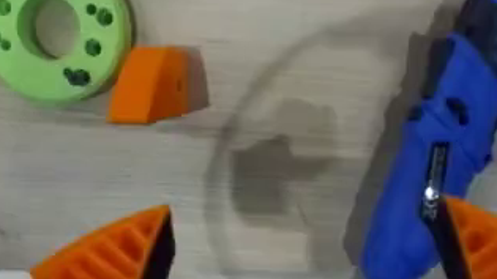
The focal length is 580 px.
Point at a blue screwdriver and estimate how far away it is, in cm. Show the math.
Pixel: (480, 55)
Opposite edges: (404, 123), (492, 154)
Size in pixels = sqrt((492 - 404)^2 + (154 - 123)^2) = 93 px
True size ≈ 5.3 cm
Depth = focal length * true size / size in pixels = 580 * 5.3 / 93 = 33.1 cm
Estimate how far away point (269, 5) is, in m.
0.354
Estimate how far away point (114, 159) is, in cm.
37.6
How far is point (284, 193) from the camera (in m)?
0.375
